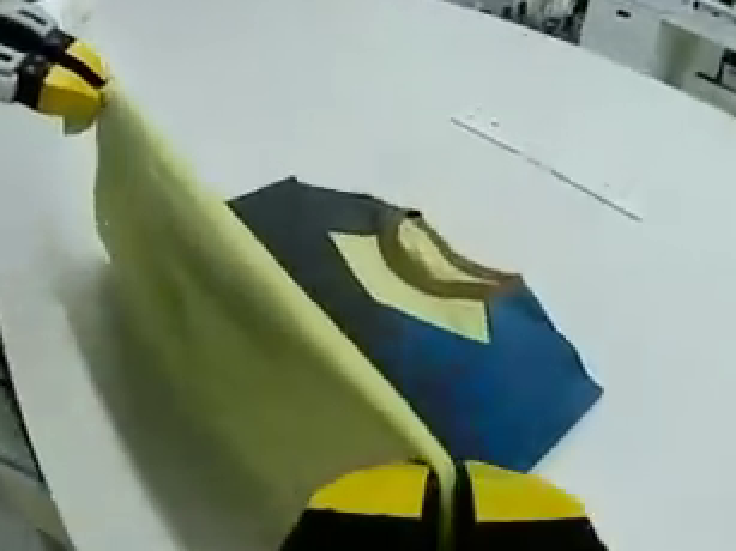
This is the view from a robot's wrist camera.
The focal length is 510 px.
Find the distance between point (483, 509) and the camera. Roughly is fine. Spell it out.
Four inches
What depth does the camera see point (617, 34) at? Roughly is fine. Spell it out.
Seventy-nine inches
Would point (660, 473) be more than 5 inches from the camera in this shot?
Yes
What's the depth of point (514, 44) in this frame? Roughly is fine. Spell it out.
Thirty-eight inches
